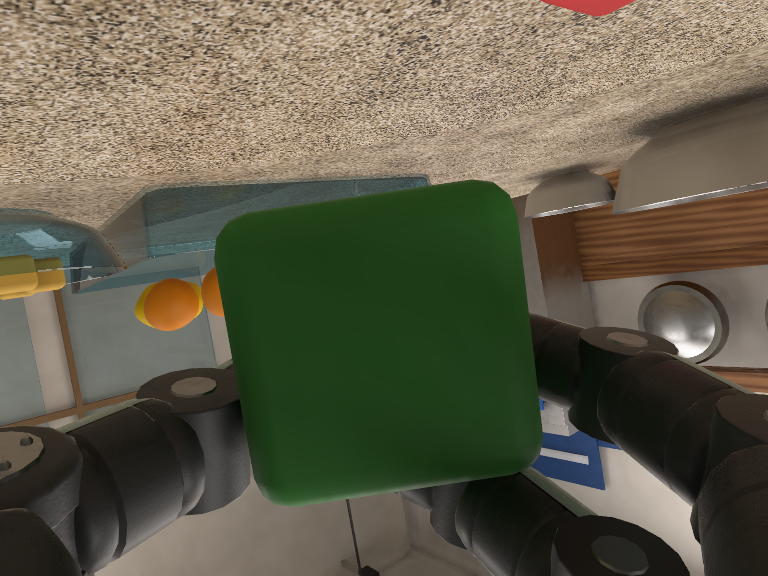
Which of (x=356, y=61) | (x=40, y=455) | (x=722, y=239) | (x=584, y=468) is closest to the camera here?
(x=40, y=455)

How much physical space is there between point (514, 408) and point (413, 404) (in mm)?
19

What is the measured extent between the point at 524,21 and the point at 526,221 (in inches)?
115.62

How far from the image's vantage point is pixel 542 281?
323.2 centimetres

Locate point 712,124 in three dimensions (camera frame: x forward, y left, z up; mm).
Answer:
(822, -501, 250)

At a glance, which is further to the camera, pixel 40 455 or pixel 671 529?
pixel 671 529

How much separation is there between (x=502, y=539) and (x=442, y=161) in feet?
2.91

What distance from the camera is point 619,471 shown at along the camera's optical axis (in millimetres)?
3584

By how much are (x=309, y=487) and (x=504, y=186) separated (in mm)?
1493

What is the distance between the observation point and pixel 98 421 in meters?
0.10

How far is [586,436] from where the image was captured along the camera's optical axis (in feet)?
12.04

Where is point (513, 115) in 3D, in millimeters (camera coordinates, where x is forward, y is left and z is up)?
(704, -169, 225)

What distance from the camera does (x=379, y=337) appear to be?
100 mm

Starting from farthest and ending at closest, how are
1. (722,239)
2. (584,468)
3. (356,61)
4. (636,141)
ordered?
(584,468)
(722,239)
(636,141)
(356,61)

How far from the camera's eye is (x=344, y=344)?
100 mm

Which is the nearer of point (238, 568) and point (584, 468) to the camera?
point (584, 468)

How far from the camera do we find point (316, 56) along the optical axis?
0.41 m

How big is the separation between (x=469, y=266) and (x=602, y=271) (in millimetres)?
3546

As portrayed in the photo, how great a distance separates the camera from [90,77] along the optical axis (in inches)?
14.88

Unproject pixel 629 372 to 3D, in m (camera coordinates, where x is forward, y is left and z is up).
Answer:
(0.111, -0.051, -0.017)

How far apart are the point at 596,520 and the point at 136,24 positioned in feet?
1.14

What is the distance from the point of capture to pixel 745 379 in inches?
107.20

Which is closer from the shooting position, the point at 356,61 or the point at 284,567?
the point at 356,61
